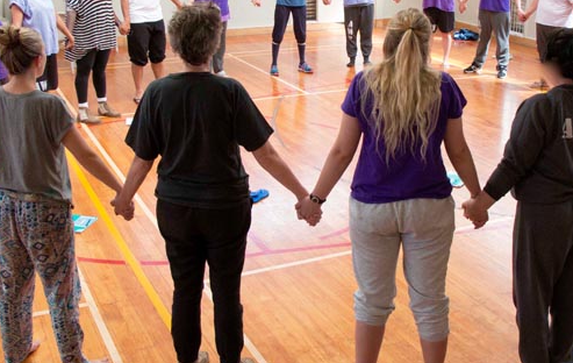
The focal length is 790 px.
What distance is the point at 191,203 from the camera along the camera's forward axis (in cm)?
323

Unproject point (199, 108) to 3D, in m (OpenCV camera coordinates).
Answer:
(-0.34, -0.28, 3.12)

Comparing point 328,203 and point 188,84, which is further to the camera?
point 328,203

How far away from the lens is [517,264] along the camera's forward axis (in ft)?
10.9

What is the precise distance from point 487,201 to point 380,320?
0.66 metres

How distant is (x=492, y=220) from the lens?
572 centimetres

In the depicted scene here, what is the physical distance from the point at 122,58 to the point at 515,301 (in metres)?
9.52

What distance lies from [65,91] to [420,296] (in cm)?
768

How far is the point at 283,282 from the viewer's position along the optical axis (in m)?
4.83

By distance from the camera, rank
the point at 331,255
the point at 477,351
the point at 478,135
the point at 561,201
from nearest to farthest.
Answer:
the point at 561,201 → the point at 477,351 → the point at 331,255 → the point at 478,135

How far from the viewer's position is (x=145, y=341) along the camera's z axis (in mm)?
4168

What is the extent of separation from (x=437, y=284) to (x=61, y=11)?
1066 centimetres

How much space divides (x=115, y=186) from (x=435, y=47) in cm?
1004

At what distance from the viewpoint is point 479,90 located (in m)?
9.82

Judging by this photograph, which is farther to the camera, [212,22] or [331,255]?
[331,255]

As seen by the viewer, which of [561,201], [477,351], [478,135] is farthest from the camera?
[478,135]

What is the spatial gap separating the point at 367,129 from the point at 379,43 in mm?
10186

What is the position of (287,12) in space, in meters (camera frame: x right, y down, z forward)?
(0.02, -2.23, 10.45)

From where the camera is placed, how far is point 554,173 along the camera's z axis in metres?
3.10

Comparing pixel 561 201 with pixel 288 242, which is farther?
pixel 288 242

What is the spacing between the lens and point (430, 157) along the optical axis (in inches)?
120

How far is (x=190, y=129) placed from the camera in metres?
3.15

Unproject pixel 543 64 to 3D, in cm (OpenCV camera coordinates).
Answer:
(104, -48, 315)
